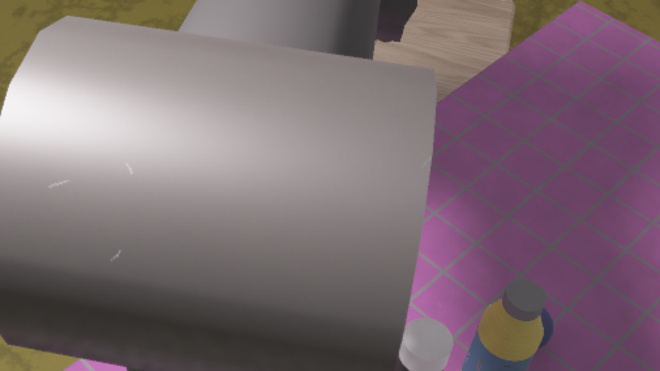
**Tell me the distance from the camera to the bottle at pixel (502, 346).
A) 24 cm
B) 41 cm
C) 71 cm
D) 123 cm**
C) 71 cm

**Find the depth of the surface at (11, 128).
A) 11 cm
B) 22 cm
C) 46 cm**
B) 22 cm

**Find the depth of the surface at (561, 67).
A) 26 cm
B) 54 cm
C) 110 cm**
C) 110 cm

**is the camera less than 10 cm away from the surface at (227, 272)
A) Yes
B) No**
B) No

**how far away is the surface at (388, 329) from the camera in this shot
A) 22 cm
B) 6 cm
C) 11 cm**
A) 22 cm

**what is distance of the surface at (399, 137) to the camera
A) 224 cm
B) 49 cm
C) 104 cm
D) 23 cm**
D) 23 cm

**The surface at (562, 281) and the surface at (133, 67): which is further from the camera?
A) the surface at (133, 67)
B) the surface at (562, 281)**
B) the surface at (562, 281)

